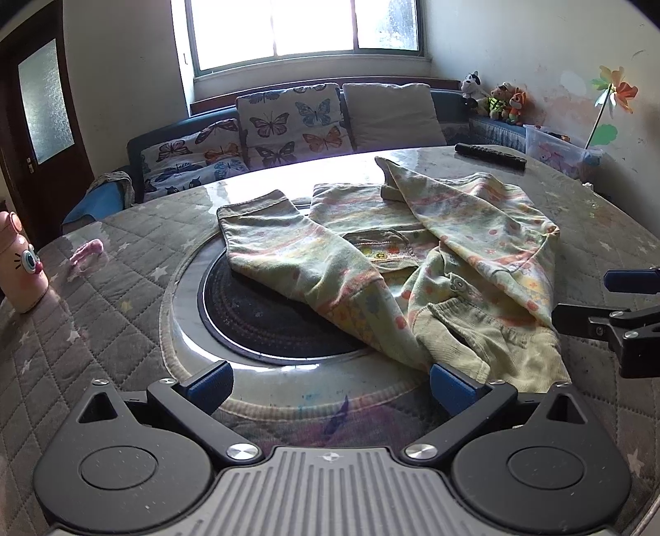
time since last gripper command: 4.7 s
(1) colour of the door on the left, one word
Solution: Brown
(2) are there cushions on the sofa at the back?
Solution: Yes, there are cushions leaning along the back of the sofa.
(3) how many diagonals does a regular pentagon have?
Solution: A regular pentagon has five diagonals.
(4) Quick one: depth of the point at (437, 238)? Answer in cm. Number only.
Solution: 32.2
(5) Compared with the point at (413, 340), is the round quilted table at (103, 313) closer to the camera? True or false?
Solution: false
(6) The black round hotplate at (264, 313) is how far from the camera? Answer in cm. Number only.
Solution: 26.6
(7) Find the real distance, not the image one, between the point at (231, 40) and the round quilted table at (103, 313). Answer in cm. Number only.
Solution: 268.3
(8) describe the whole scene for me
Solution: A crumpled, pale patterned garment lies on a table with a grey quilted cover and a dark round panel in the middle. Behind it is a sofa with cushions under a bright window, with soft toys and a pinwheel over on the right. Dark gripper parts with blue tips show at the bottom and right edges.
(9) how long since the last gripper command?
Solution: 4.7 s
